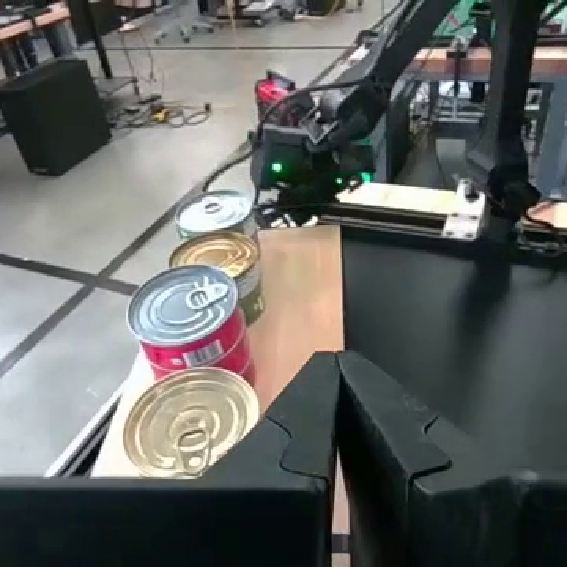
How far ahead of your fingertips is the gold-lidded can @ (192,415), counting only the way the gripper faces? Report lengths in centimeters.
17.7
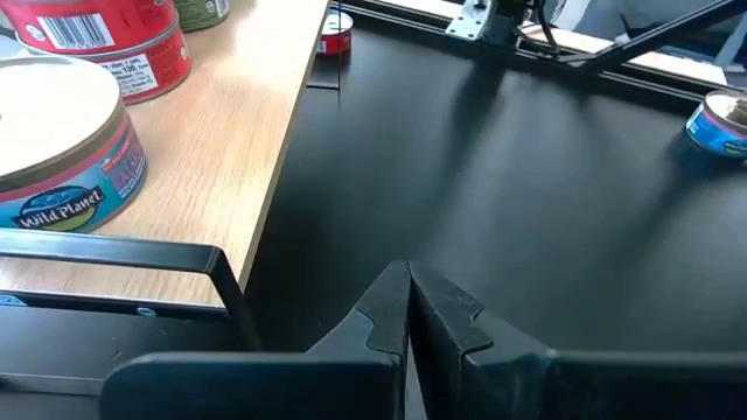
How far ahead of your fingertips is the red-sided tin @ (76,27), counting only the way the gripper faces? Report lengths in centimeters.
11.5
